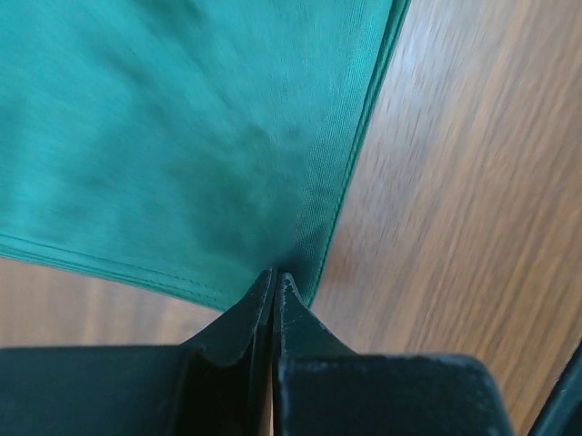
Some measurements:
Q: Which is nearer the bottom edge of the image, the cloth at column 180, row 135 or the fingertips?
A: The fingertips are nearer the bottom of the image than the cloth at column 180, row 135.
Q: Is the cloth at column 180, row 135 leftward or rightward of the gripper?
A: I'd say left.
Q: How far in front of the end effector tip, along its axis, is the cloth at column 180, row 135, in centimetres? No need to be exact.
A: Something like 4cm.
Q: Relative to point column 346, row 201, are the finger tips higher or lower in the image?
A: In the image, the finger tips appear lower than point column 346, row 201.
